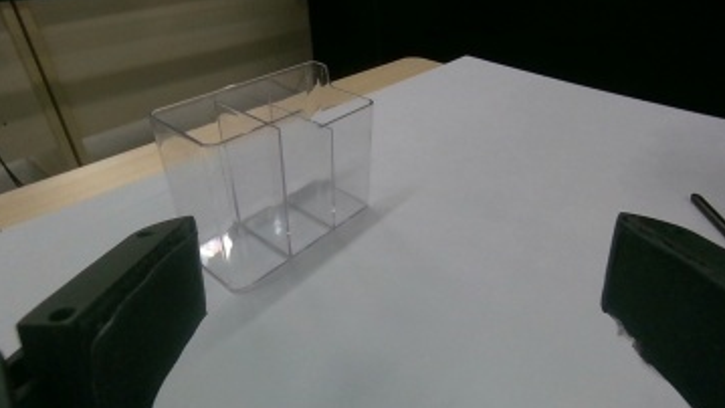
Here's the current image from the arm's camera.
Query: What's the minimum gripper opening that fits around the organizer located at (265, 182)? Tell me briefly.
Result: It measures about 13.1 centimetres.
